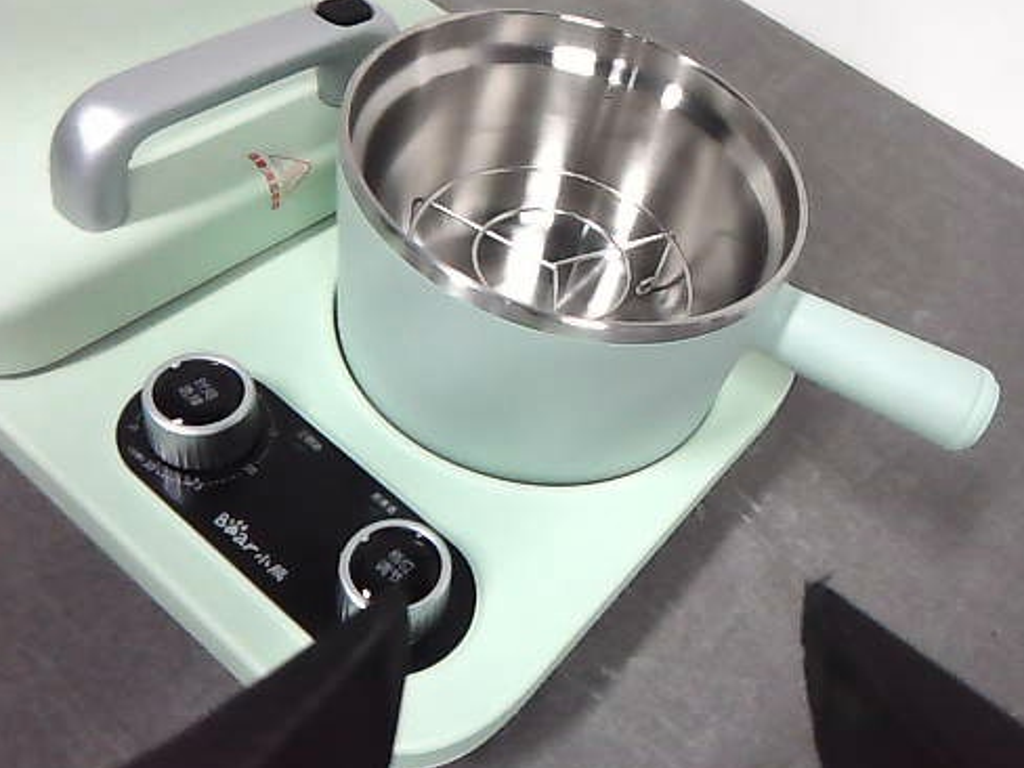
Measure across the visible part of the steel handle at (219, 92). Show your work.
Actual size ≈ 12.9 cm
Edge pixels: (52, 185), (371, 9)
Size in the image = √((371 − 52)² + (185 − 9)²) = 364 px
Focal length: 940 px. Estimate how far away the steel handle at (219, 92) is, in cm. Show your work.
Depth = focal length × actual size / size in the image = 940 × 12.9 / 364 = 33.3 cm
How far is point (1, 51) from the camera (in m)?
0.349
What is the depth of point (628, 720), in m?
0.345
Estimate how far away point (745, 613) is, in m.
0.384
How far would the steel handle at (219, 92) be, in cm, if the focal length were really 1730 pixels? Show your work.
Depth = focal length × actual size / size in the image = 1730 × 12.9 / 364 = 61.3 cm
